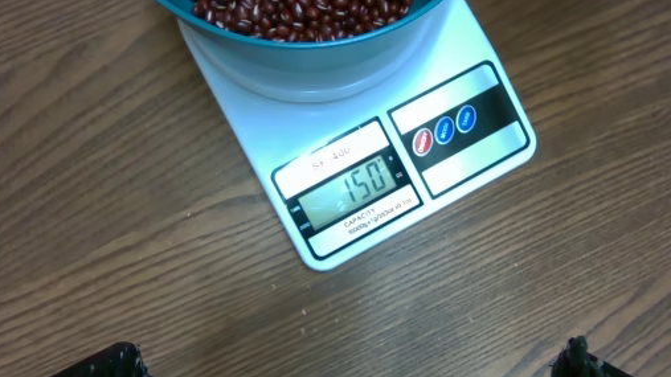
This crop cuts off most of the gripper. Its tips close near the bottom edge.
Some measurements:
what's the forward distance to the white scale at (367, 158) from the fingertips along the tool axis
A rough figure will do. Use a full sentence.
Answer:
The forward distance from the fingertips along the gripper's axis to the white scale is 157 millimeters.
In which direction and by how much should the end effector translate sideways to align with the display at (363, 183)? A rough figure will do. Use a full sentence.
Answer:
Compared with the fingertips, the display at (363, 183) sits off to the side by 5 millimeters to the right.
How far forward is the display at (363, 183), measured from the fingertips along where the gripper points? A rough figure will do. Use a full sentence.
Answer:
Measured along the approach axis, the fingertips are short of the display at (363, 183) by 151 millimeters.
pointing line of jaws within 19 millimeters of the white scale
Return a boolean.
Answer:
True
